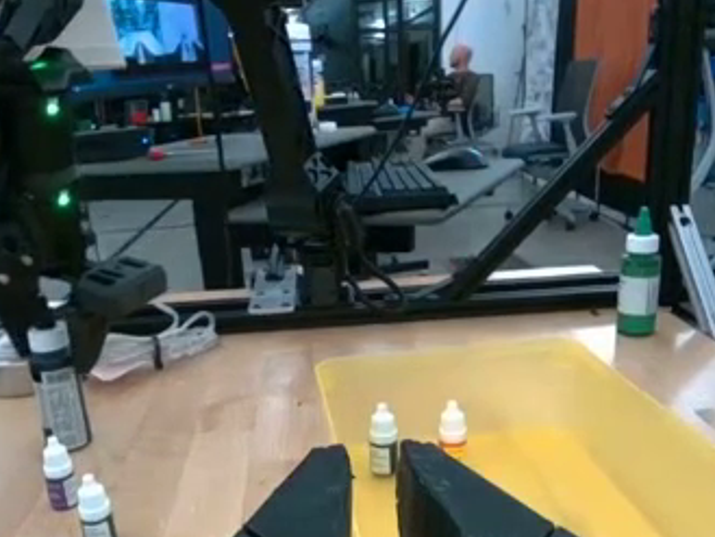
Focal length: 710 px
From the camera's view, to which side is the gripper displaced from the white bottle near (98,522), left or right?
Right
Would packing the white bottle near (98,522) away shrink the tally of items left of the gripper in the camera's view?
Yes
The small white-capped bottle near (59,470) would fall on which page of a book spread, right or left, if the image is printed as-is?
Left
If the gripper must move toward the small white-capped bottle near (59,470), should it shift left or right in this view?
Left
